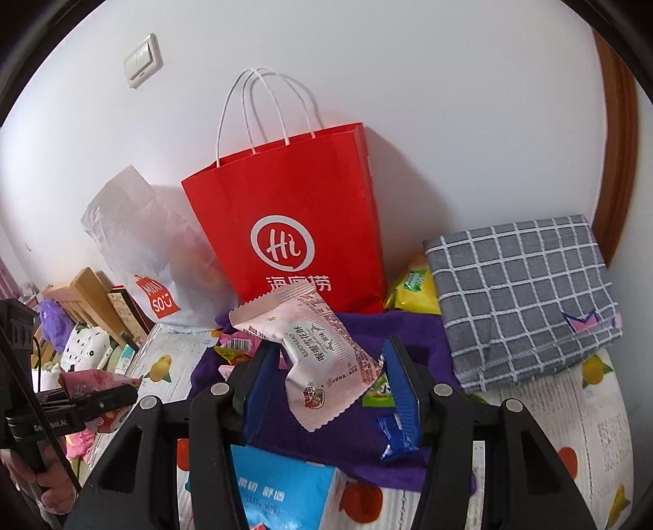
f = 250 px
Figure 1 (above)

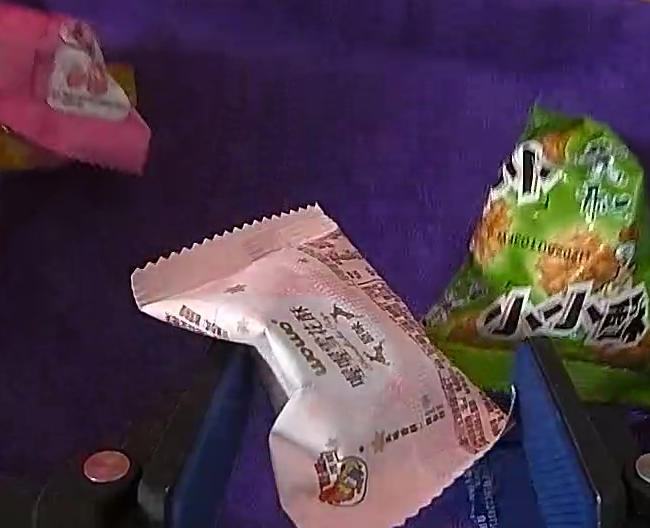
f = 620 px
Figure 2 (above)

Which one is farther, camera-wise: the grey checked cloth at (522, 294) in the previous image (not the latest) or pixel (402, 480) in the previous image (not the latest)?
That would be the grey checked cloth at (522, 294) in the previous image (not the latest).

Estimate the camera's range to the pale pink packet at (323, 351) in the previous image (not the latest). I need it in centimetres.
Approximately 9.8 cm.

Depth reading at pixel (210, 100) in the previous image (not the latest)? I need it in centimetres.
About 27.7 cm from the camera.

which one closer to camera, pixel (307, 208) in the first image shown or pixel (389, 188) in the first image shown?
Pixel (307, 208) in the first image shown is closer to the camera.

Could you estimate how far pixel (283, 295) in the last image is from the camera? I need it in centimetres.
It's roughly 11.0 cm from the lens.

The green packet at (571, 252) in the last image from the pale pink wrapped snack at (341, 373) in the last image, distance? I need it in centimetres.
approx 6.5 cm

